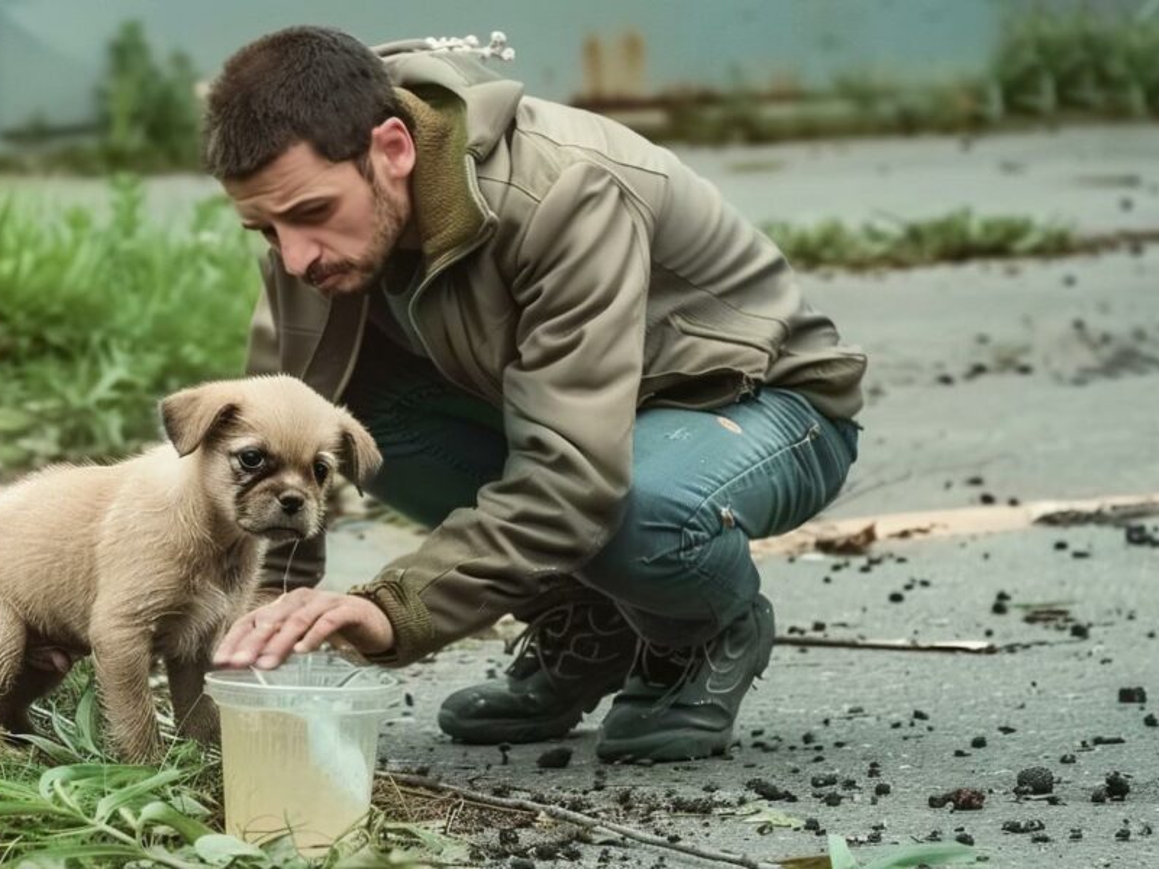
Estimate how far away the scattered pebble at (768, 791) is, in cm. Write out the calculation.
Opposite edges: (748, 779), (793, 801)
Actual size ≈ 9.1 cm
Size in the image = √((793 - 748)² + (801 - 779)²) = 50 px
Focal length ≈ 2450 px
Distance = focal length · actual size / size in the image = 2450 · 9.1 / 50 = 445.9 cm
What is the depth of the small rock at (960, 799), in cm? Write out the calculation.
Opposite edges: (927, 800), (986, 799)
Actual size ≈ 10.3 cm
Size in the image = √((986 - 927)² + (800 - 799)²) = 59 px
Distance = focal length · actual size / size in the image = 2450 · 10.3 / 59 = 427.7 cm
